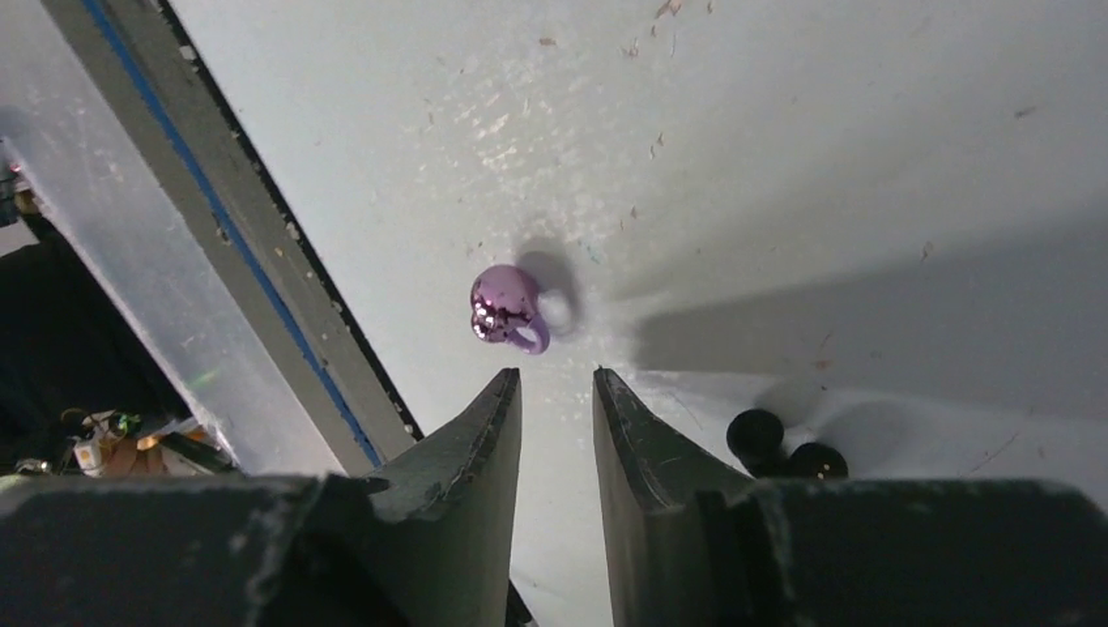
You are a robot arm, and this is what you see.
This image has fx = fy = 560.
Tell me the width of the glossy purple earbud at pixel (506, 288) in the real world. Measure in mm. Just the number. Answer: 18
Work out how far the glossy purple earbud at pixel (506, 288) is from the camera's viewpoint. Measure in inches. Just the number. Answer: 6.0
